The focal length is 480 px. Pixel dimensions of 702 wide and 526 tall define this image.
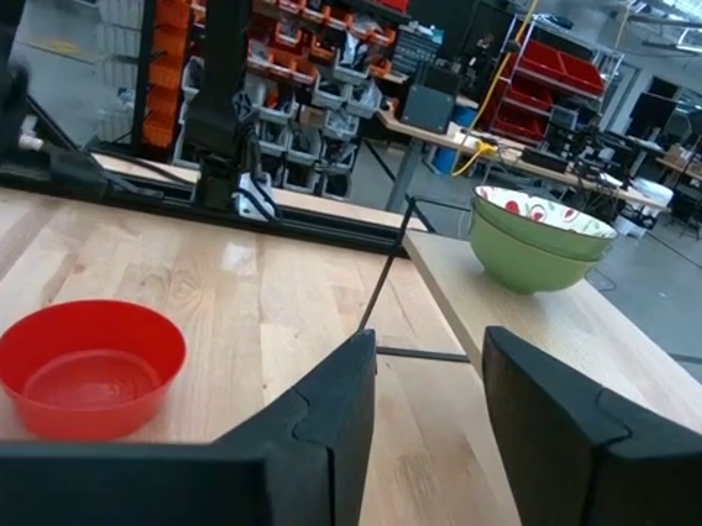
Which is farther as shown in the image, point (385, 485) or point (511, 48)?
point (511, 48)

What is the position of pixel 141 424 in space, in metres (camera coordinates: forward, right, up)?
(0.347, -0.151, -0.117)

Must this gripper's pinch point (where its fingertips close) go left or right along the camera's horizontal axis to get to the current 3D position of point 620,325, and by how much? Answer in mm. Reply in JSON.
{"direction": "right", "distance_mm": 218}

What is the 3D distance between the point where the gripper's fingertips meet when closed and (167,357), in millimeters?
333

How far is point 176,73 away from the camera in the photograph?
8.323 feet

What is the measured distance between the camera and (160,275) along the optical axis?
522 millimetres

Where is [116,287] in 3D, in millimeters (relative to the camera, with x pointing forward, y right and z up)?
(484, -234, -24)

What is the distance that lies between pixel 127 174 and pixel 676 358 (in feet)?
9.230

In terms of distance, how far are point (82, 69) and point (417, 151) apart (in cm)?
242.8

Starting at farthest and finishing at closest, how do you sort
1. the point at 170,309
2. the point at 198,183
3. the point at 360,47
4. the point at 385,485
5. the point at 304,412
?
the point at 360,47 → the point at 198,183 → the point at 170,309 → the point at 385,485 → the point at 304,412

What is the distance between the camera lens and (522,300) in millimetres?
382

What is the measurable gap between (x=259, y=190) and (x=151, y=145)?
89.67 inches

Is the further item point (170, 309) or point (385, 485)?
point (170, 309)

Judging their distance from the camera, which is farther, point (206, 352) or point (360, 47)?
point (360, 47)

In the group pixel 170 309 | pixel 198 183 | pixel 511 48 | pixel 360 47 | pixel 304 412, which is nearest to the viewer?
pixel 304 412

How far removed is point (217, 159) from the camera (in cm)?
63.7

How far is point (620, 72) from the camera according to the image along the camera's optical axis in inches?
182.72

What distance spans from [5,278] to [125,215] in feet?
0.593

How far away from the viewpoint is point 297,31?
6.924 feet

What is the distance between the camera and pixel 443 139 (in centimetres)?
227.1

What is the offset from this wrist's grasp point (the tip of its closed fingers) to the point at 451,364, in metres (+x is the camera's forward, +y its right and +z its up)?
(0.421, 0.097, -0.097)

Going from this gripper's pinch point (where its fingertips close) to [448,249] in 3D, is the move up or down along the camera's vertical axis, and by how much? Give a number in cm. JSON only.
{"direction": "up", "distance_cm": 3.2}

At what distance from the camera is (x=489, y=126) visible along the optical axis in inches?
139.59

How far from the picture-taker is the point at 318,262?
64.9cm

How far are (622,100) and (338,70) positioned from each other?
3949mm

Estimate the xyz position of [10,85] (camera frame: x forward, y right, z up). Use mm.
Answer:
(258, -179, 94)

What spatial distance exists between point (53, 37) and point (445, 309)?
4.004 metres
